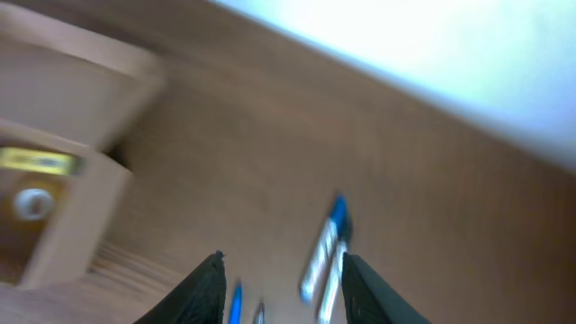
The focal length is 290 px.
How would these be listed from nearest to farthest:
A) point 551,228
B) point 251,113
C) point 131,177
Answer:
point 131,177 → point 251,113 → point 551,228

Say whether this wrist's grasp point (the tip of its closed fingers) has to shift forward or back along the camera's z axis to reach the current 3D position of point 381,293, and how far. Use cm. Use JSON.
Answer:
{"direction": "back", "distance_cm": 2.8}

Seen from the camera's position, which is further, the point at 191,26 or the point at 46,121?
the point at 191,26

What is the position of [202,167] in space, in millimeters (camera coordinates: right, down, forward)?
(-112, 9, 392)

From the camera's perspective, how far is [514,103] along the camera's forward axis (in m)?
0.444

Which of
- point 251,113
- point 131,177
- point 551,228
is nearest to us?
point 131,177

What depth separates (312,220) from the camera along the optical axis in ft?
1.305

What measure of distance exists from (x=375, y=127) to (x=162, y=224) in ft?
1.086

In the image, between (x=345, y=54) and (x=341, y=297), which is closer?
(x=341, y=297)

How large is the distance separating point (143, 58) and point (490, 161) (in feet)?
1.758

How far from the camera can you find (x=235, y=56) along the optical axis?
17.22 inches

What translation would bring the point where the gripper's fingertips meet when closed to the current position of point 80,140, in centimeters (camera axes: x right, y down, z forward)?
(-20.2, -5.5, 19.1)

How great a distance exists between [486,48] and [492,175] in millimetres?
203

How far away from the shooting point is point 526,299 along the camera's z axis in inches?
16.49

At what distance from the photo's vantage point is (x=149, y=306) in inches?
13.57

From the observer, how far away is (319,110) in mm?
438

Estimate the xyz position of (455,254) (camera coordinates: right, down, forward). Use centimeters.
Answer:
(24.6, 13.5, 41.8)

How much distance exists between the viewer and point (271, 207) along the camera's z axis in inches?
15.49

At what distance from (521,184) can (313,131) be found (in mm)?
348

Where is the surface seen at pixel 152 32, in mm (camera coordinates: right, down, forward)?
(-195, -188, 426)

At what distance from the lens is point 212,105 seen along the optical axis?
1.359ft

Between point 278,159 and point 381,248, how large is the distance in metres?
0.188

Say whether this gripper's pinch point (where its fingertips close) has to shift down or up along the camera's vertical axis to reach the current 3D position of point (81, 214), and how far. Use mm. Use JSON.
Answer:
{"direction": "down", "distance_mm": 22}

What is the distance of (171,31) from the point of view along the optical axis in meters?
0.431

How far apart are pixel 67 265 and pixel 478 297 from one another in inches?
20.33

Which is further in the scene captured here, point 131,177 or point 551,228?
point 551,228

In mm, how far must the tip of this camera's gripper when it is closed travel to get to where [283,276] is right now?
302
